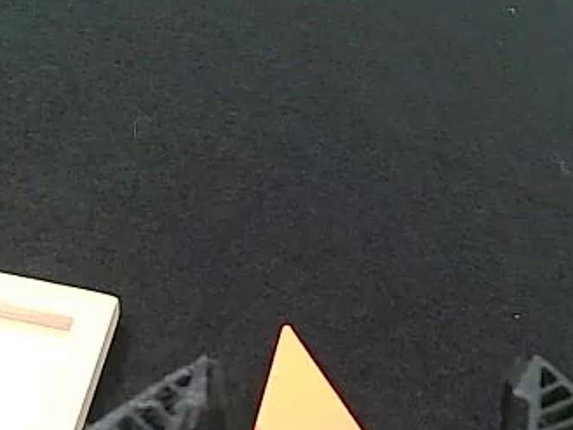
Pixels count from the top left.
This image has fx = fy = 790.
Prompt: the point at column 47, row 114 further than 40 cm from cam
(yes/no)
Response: no

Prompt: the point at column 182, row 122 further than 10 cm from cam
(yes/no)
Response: yes

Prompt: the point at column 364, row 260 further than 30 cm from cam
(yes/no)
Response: no

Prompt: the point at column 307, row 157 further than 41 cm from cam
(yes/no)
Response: no

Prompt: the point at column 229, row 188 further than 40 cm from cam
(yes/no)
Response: no

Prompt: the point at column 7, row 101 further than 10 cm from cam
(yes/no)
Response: yes

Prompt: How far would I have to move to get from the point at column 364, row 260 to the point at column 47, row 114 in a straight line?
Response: about 11.7 cm

